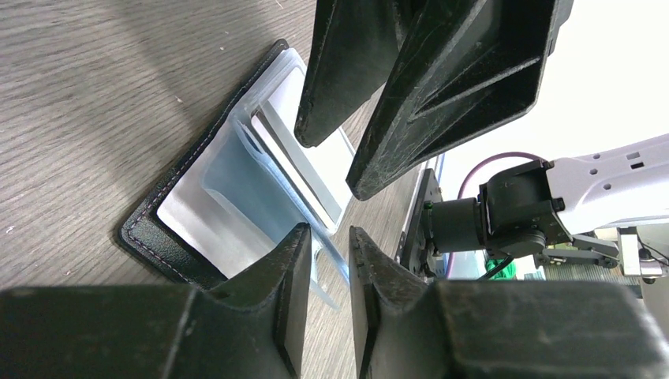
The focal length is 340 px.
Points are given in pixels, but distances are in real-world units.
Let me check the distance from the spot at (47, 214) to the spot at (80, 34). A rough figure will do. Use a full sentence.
The spot at (47, 214) and the spot at (80, 34) sit about 6 centimeters from each other.
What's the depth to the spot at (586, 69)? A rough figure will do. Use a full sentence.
The spot at (586, 69) sits 54 centimeters from the camera.
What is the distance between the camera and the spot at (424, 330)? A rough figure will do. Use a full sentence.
The spot at (424, 330) sits 4 centimeters from the camera.
